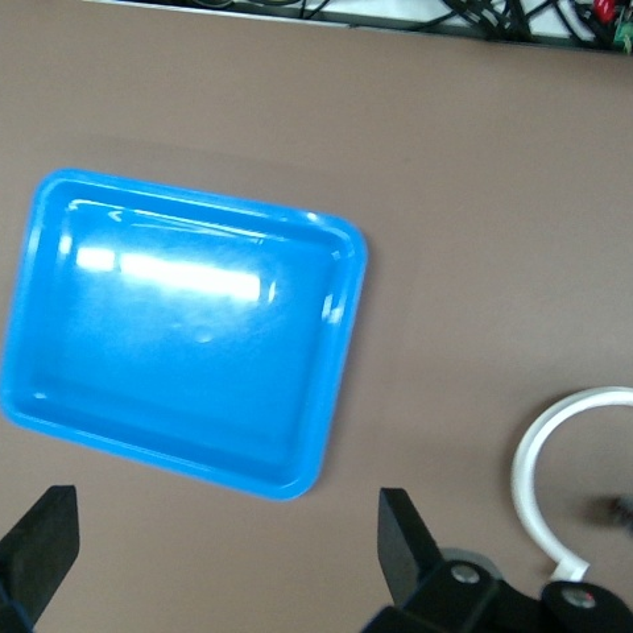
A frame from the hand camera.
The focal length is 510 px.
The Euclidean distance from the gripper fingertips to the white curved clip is 41 cm.
